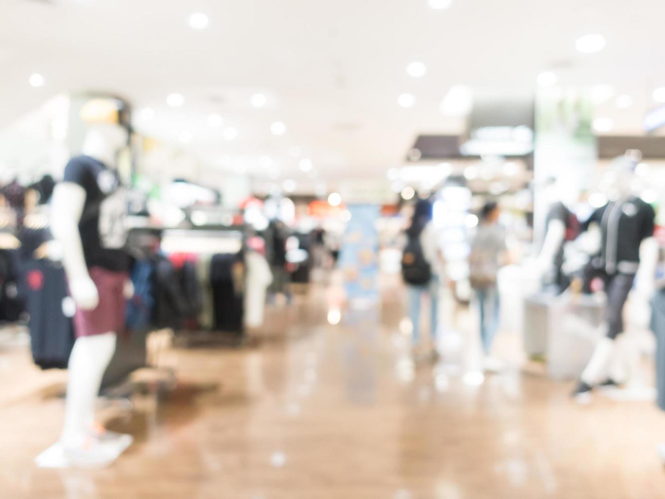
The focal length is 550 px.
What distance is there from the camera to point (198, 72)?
22.1ft

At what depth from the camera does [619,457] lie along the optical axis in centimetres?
293

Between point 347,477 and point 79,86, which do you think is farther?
point 79,86

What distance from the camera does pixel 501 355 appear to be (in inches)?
219

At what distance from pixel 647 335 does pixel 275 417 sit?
5407 mm

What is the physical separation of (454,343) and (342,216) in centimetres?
1943

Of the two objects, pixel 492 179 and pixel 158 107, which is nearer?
pixel 158 107

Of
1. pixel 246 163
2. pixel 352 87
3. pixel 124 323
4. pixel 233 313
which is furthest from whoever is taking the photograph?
pixel 246 163

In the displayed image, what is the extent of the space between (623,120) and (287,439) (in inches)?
361

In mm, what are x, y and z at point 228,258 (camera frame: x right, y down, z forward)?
(-1057, 96, 5596)

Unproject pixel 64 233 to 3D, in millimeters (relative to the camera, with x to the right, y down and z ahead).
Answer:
(-1296, -75, 2690)

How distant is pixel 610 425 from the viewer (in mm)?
3459

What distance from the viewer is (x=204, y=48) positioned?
5808 millimetres

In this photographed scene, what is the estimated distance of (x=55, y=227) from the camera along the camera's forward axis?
8.91 ft

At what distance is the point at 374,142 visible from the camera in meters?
12.1

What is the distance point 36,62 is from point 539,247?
6.19 meters

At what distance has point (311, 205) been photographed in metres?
27.3

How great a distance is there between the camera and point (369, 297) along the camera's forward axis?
32.9ft

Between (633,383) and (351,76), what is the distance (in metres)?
4.61

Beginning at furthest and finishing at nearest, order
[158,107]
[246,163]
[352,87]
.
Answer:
[246,163] > [158,107] > [352,87]

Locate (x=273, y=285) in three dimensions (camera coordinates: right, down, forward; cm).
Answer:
(-99, 61, 925)

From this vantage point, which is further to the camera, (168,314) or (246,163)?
(246,163)

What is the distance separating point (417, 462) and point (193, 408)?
5.56 ft
